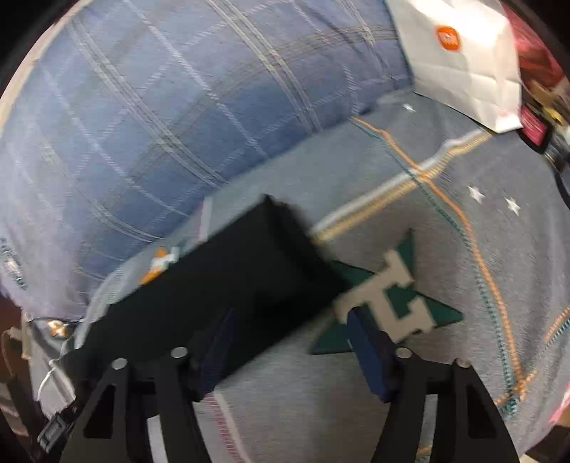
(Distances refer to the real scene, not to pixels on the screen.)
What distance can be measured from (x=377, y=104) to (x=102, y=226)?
1.467ft

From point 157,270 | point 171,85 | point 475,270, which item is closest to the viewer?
point 475,270

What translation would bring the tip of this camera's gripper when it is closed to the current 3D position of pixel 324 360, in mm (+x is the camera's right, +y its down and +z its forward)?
(24, 38, 5)

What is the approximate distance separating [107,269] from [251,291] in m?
0.356

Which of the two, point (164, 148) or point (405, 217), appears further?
point (164, 148)

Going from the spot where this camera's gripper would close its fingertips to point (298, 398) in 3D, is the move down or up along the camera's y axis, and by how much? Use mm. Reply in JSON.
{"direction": "down", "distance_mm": 69}

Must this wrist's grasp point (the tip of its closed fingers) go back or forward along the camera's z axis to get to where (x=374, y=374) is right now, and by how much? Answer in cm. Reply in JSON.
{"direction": "back", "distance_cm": 5.8}

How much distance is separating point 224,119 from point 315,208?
15.9 centimetres

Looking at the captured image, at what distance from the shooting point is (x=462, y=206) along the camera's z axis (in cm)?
13.0

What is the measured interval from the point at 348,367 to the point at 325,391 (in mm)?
24

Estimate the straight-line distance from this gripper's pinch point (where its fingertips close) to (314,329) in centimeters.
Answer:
3.0

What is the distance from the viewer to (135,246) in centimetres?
30.6

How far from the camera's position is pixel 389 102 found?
0.222m

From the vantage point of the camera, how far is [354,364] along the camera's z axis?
126mm

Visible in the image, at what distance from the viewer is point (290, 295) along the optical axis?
0.141m

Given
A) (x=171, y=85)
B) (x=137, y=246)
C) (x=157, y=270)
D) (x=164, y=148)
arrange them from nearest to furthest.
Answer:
(x=171, y=85), (x=164, y=148), (x=157, y=270), (x=137, y=246)

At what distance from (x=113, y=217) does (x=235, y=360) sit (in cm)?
28.1

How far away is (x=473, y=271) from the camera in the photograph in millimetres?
113

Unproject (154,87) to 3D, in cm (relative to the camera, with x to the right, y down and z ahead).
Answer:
(-15.6, -18.9, 16.6)

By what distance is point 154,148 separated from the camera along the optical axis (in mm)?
215

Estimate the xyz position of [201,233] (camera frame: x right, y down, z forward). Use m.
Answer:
(-0.102, -0.019, 0.244)

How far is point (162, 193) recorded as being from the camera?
0.262 m

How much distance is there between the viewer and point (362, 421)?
107 millimetres

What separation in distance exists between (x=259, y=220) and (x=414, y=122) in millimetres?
200

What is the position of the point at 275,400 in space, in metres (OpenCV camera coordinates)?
(-0.009, 0.111, 0.134)

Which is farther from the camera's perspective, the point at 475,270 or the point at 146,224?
the point at 146,224

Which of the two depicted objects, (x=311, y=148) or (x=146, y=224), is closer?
(x=311, y=148)
